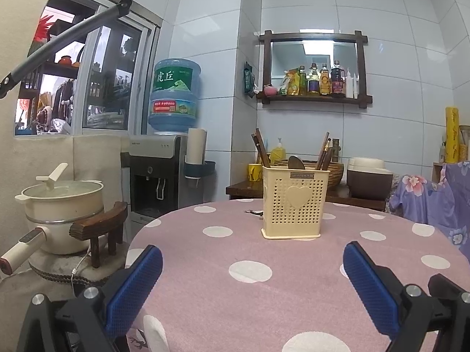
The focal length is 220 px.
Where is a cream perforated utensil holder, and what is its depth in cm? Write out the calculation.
Location: (293, 195)
Edge pixels: (263, 202), (323, 204)
Size in pixels = sqrt((323 - 263)**2 + (204 - 202)**2) = 60 px
True size ~ 13.6 cm
Distance = focal length * true size / size in pixels = 220 * 13.6 / 60 = 49.9 cm
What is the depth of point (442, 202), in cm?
80.5
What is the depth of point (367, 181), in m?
0.907
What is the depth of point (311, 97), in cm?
132.1
